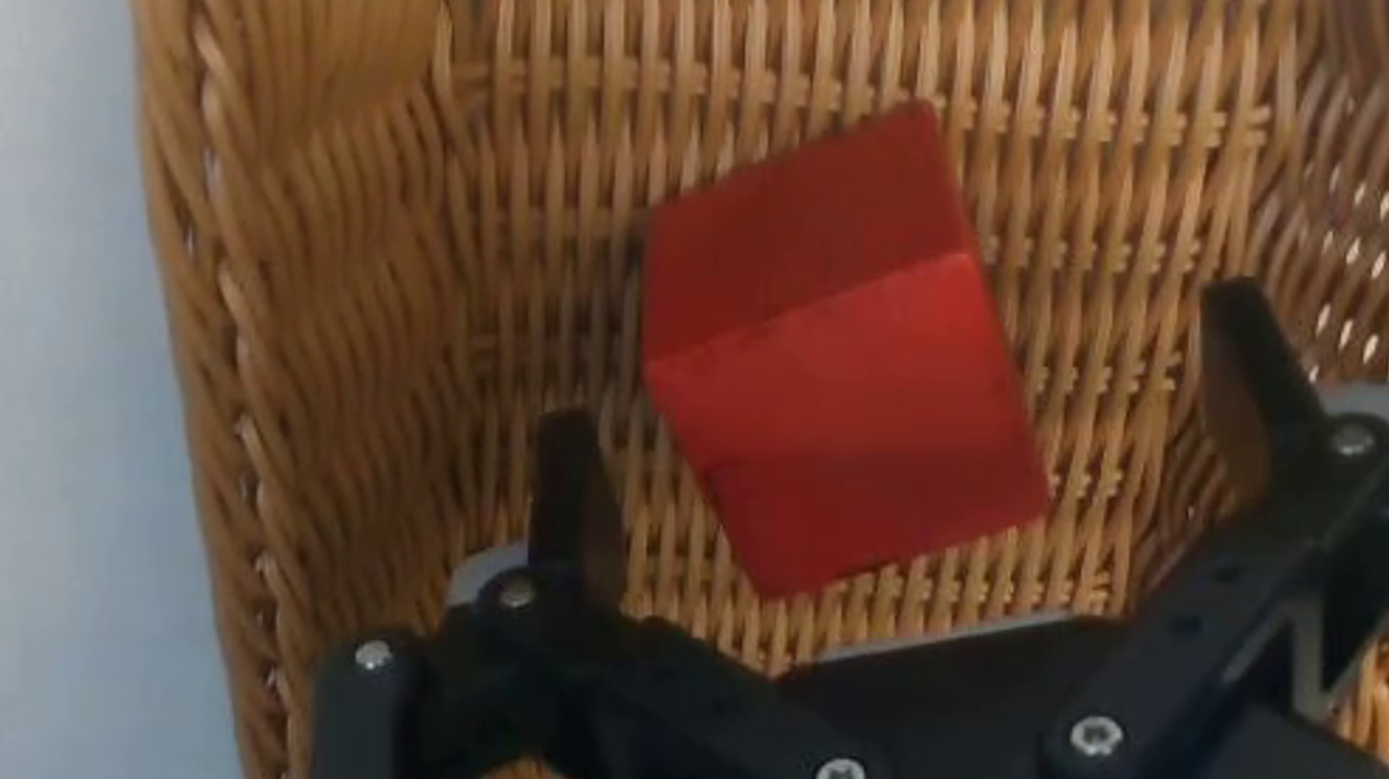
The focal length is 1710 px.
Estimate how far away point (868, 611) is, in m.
0.342
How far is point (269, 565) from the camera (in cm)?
26.9
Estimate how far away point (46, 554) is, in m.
0.347
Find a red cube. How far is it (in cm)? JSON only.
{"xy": [828, 365], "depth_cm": 24.3}
